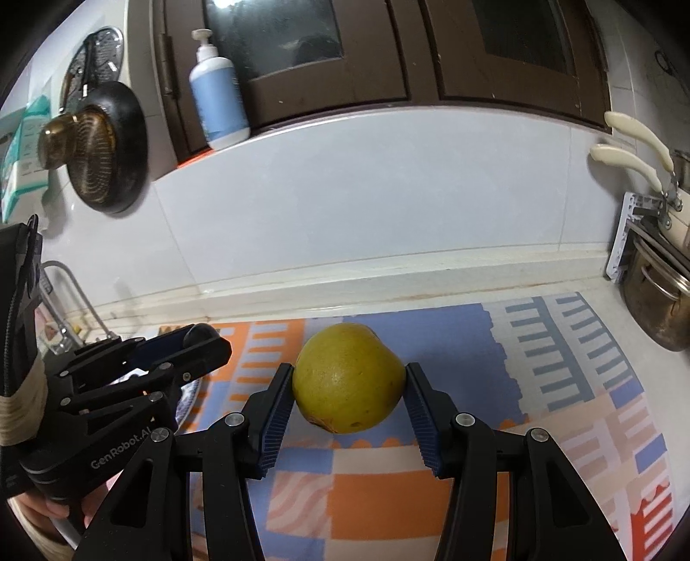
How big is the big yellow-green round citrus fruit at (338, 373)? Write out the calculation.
Real span ≈ 4.8 cm
Edge pixels: (307, 340), (382, 421)
Apparent span = sqrt((382 - 307)^2 + (421 - 340)^2) = 110 px
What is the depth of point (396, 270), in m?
0.350
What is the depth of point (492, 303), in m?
0.323
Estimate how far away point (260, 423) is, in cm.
7.7
